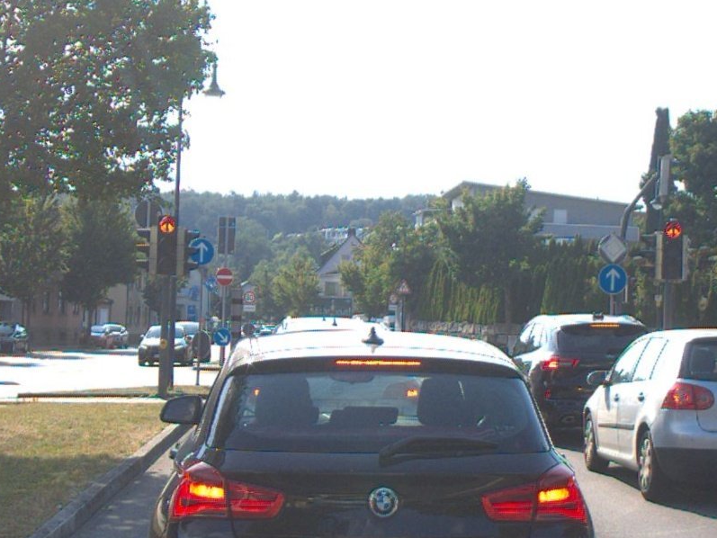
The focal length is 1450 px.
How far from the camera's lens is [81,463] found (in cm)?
1372

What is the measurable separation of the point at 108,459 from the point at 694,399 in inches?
228

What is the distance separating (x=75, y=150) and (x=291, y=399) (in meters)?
10.8

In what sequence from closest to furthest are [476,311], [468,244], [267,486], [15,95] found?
[267,486] → [15,95] → [468,244] → [476,311]

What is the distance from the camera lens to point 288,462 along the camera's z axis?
5115 mm

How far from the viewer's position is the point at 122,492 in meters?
12.7

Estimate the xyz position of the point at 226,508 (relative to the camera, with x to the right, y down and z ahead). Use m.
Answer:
(-0.48, 0.83, 5.25)

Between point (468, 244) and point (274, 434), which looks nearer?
point (274, 434)

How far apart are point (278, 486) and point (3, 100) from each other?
10777 mm

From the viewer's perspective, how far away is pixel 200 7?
1708 cm

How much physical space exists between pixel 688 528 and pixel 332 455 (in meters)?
6.43

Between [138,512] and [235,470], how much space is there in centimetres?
677

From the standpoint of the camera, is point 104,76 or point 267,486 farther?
point 104,76

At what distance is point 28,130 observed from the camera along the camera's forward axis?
15524mm

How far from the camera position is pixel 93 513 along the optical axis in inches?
429

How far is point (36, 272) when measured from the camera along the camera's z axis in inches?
3024

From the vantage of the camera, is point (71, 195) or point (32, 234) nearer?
point (71, 195)

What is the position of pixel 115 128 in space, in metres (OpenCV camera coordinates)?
(-2.69, -1.48, 16.00)

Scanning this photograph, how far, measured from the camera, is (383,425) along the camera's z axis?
564 cm

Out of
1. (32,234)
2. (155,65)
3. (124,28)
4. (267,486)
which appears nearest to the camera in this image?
(267,486)

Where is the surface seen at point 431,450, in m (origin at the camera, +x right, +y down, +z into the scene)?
(0.26, 0.61, 5.16)

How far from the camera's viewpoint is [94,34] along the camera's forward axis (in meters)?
15.6

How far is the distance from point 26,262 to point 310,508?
2872 inches
